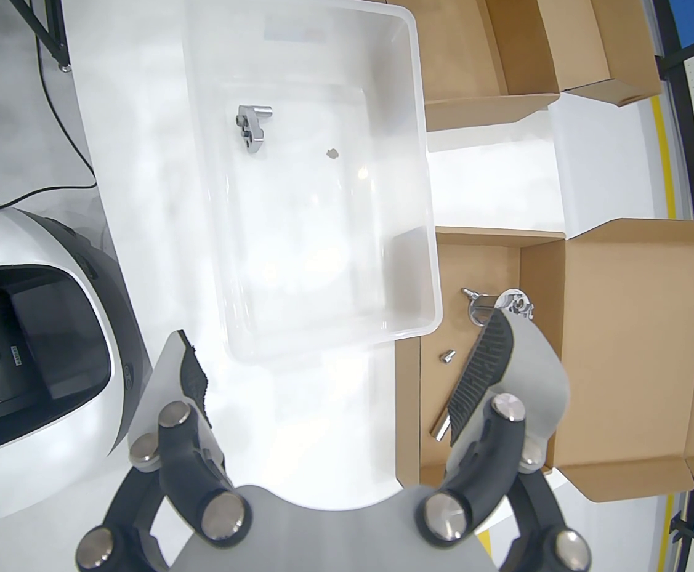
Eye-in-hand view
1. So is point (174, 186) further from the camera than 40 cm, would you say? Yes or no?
No.
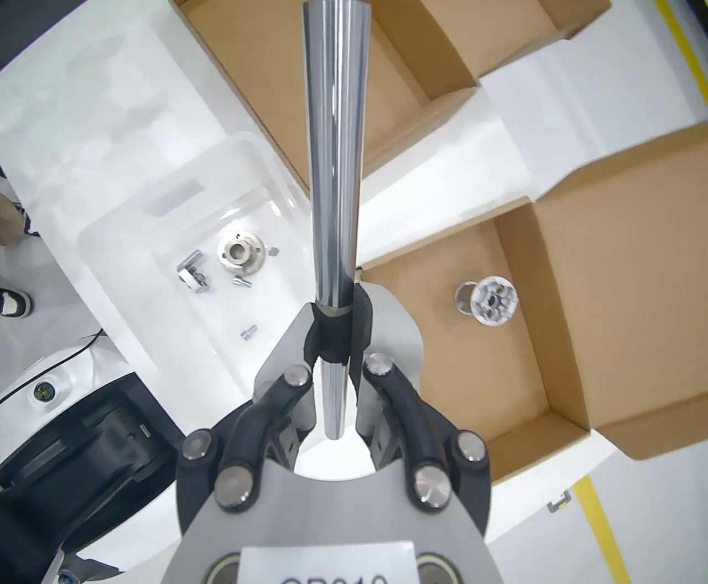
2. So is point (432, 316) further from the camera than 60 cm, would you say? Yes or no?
No.
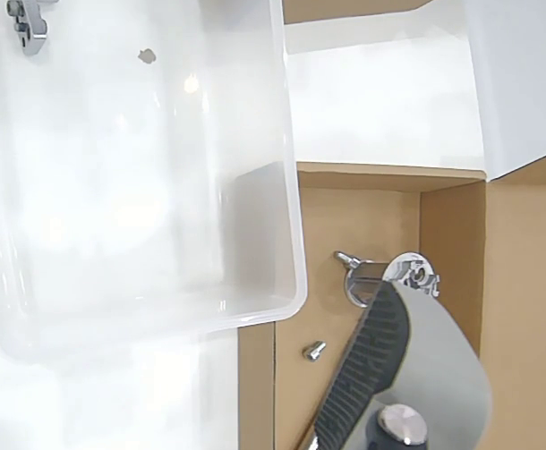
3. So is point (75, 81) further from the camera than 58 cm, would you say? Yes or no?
No.
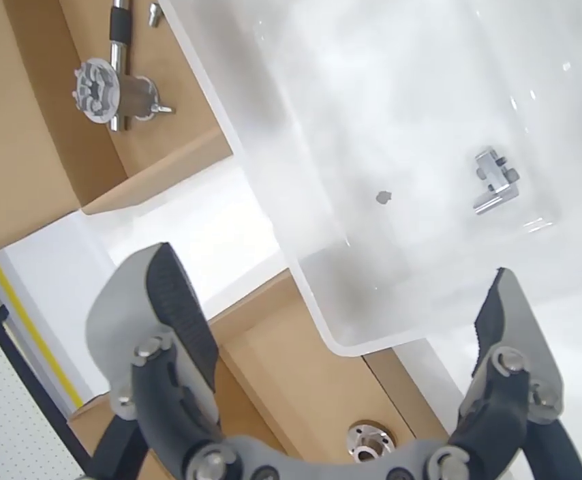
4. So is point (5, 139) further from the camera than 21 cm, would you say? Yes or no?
Yes.
